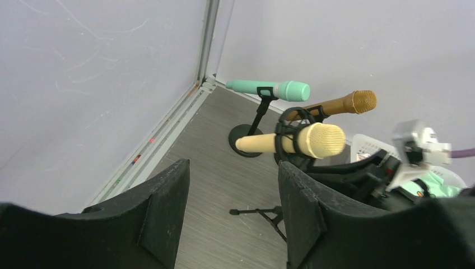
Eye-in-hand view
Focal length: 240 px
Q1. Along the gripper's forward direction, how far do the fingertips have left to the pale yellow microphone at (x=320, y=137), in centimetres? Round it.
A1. Close to 12 cm.

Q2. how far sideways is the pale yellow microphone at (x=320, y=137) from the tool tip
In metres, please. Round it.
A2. My estimate is 0.11 m to the right.

